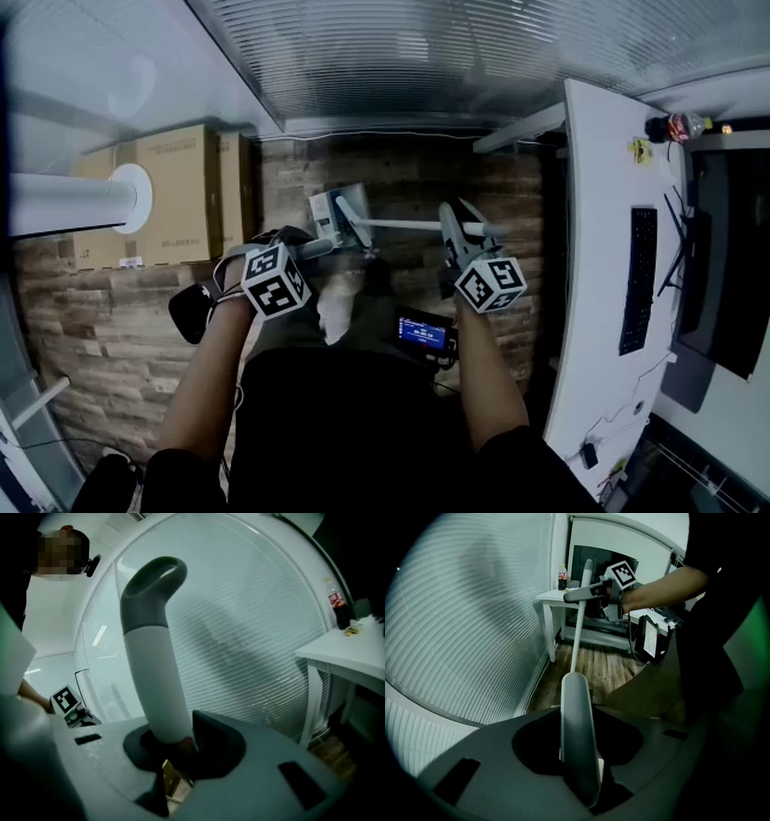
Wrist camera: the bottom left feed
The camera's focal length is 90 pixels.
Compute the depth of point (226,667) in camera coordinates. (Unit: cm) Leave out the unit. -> 41.1
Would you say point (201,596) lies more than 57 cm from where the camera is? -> no
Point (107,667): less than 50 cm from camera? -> no
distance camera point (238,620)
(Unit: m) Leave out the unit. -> 0.349
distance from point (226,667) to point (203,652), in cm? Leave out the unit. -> 13.3
